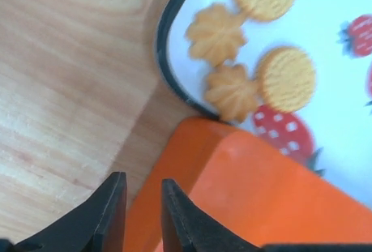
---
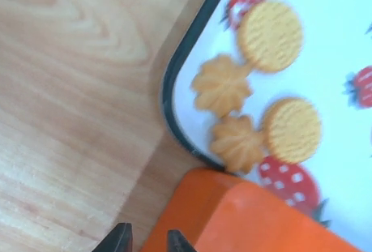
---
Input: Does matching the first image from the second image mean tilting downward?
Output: Yes.
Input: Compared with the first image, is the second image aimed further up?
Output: Yes.
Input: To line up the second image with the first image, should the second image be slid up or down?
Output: Up.
